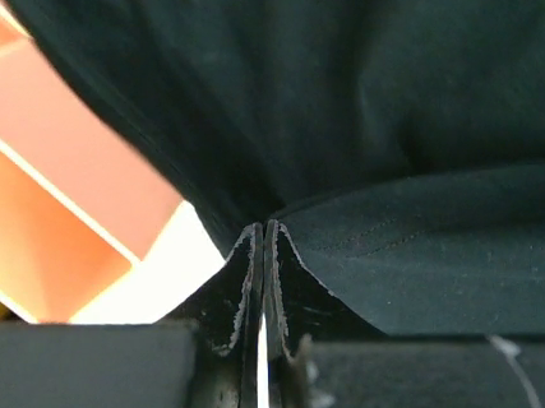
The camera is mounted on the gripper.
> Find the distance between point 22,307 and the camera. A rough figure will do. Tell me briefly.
From the viewpoint of this photo, point 22,307 is 0.18 metres away.
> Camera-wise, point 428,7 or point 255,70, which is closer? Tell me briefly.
Of point 428,7 and point 255,70, the one in front from the camera's view is point 428,7.
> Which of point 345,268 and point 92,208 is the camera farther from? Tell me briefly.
Of point 345,268 and point 92,208, the one sitting further away is point 345,268.
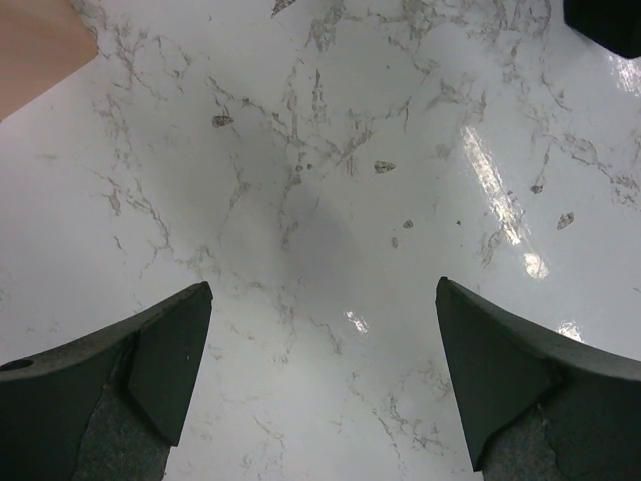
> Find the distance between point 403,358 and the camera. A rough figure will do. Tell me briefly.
From the viewpoint of this photo, point 403,358 is 0.23 metres away.
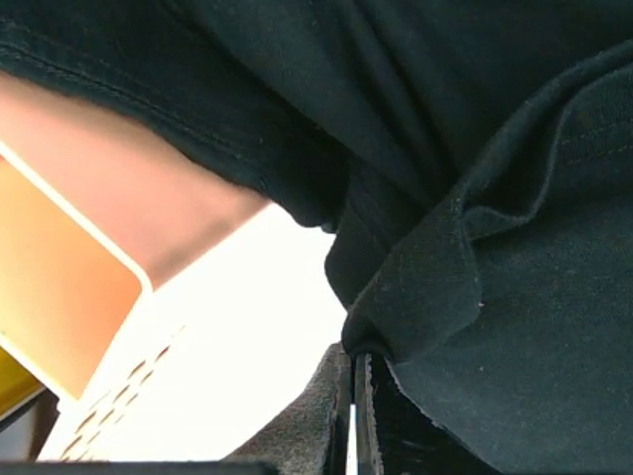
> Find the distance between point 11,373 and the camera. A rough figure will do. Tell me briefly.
From the viewpoint of this photo, point 11,373 is 0.18 metres away.
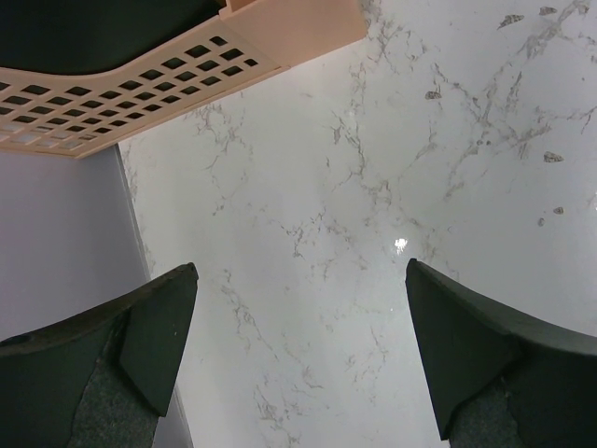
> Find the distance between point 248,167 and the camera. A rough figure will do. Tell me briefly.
From the viewpoint of this photo, point 248,167 is 0.31 metres away.
